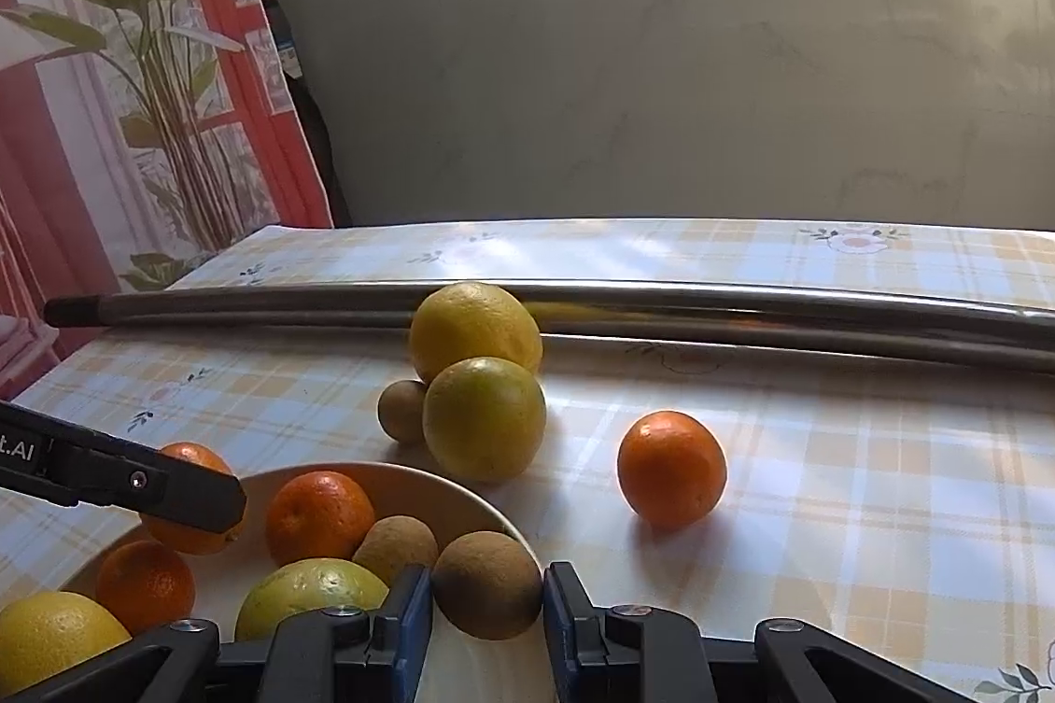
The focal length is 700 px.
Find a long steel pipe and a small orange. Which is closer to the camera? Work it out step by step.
Long steel pipe: at (770, 317), depth ≈ 28.6 cm
Small orange: at (671, 465), depth ≈ 21.6 cm
Depths: 21.6 < 28.6
Closer: small orange
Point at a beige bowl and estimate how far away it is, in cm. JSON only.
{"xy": [485, 701], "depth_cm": 18.3}
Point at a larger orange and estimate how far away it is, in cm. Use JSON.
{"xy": [189, 541], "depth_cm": 20.7}
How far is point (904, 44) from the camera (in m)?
0.995
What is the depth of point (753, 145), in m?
1.270
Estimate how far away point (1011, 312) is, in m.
0.231
